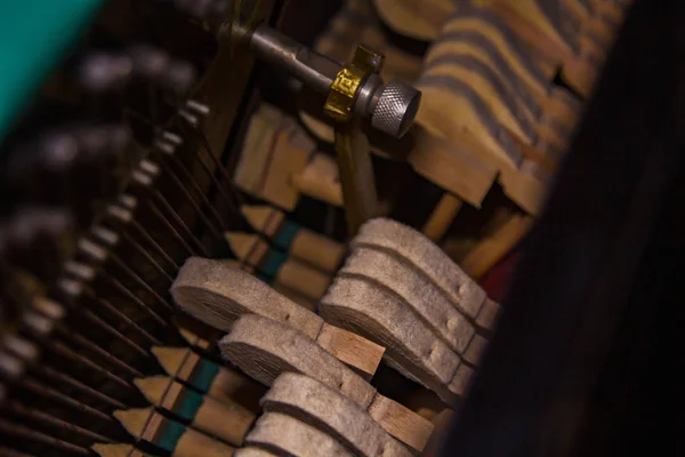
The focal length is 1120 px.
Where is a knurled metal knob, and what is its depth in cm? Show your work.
Pixel: (396, 109)
Edges: (384, 131), (408, 86)
Size in pixels = √((408 − 384)² + (131 − 86)²) = 51 px
True size ≈ 1.4 cm
Depth = focal length × true size / size in pixels = 1120 × 1.4 / 51 = 30.7 cm
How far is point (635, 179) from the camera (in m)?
0.27
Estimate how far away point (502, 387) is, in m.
0.24
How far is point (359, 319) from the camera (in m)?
0.29
